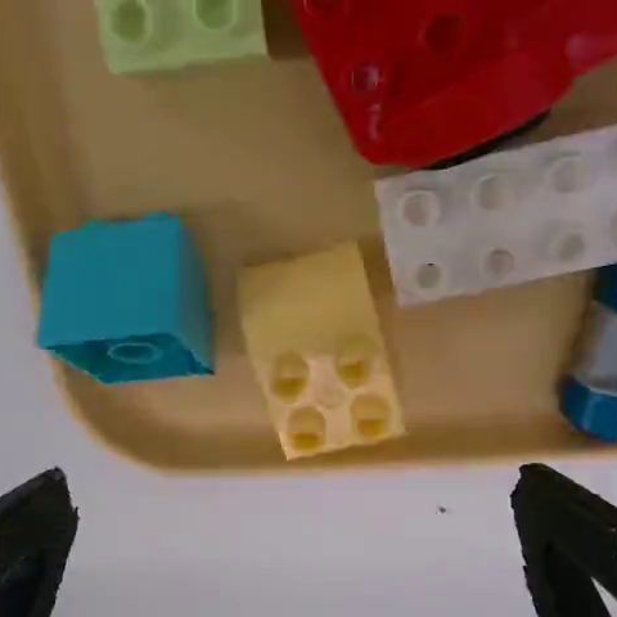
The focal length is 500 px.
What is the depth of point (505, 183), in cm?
10.7
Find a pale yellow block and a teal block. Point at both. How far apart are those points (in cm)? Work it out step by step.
Pale yellow block: pixel (327, 348), depth ≈ 12.0 cm
Teal block: pixel (121, 287), depth ≈ 11.5 cm
Gap across the image ≈ 4.9 cm
Depth gap = 12.0 − 11.5 = 0.5 cm
Straight-line distance = √(gap across the image² + depth gap²) = √(4.9² + 0.5²) = 4.9 cm
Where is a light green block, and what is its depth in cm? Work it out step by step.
Position in the image: (180, 26)
Edges: (99, 36), (265, 36)
Size in the image = 265 − 99 = 166 px
True size ≈ 3.2 cm
Depth = focal length × true size ÷ size in the image = 500 × 3.2 ÷ 166 = 9.6 cm
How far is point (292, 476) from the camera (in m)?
0.156
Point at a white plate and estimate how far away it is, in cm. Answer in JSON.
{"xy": [532, 207], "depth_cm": 10.9}
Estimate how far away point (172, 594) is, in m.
0.179
